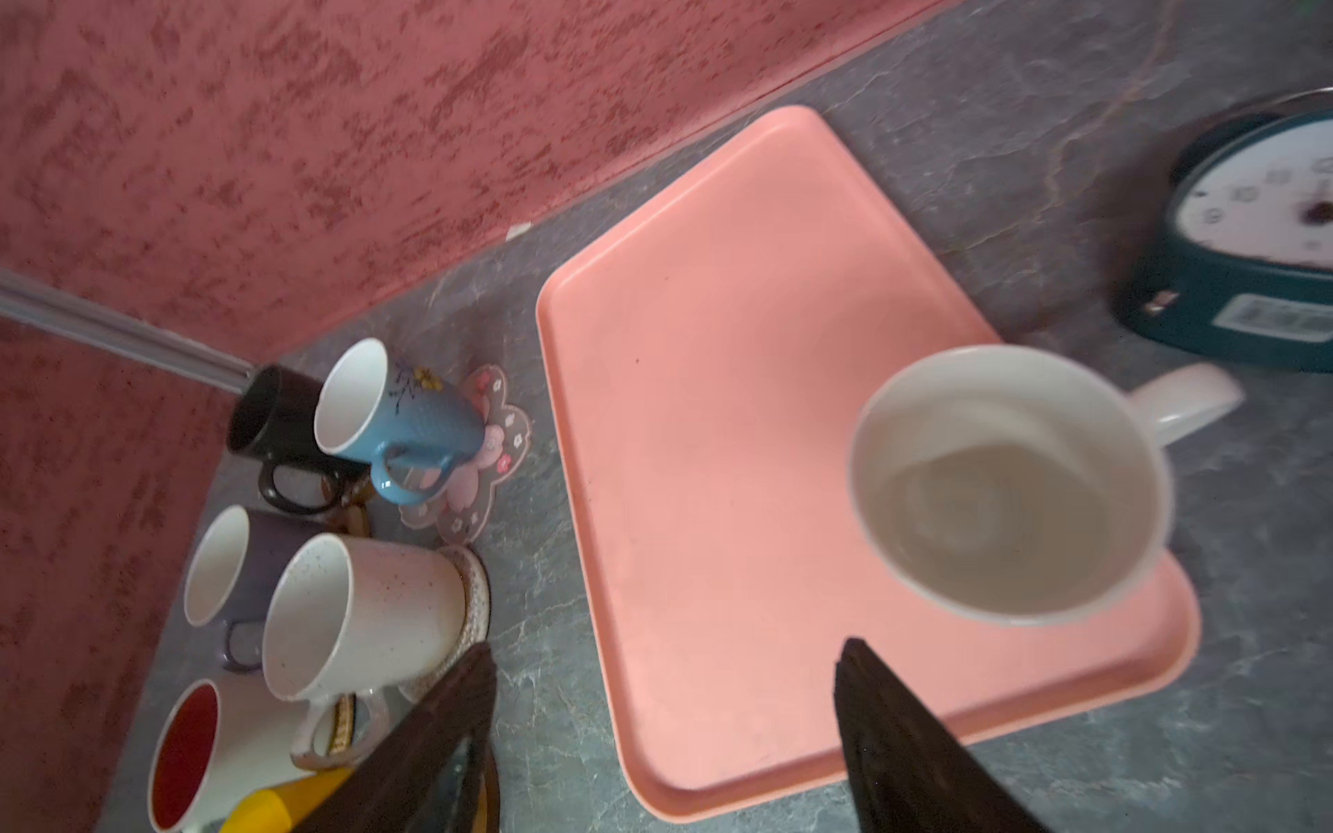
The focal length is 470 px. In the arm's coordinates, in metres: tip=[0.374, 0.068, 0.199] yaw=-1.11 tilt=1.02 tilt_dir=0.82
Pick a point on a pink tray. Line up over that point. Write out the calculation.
Pink tray: pixel (721, 432)
Spot straight below the gripper: (833, 657)
Error right in the image: about -0.048 m
Error up in the image: about 0.123 m
Image right, in the arm's axes = (cos(yaw), sin(yaw)) = (cos(-1.11), sin(-1.11)) = (0.445, -0.896)
Image up, in the arm's axes = (-sin(yaw), cos(yaw)) = (0.896, 0.445)
Move = error right * image right + error up * image up = -0.048 * (0.445, -0.896) + 0.123 * (0.896, 0.445) = (0.089, 0.098) m
Target = tip + move = (0.374, 0.068) + (0.089, 0.098) = (0.463, 0.166) m
Length of the move = sqrt(0.089^2 + 0.098^2) = 0.132 m
Lined up before the move (within 0.02 m)? 0.132 >= 0.02, so no
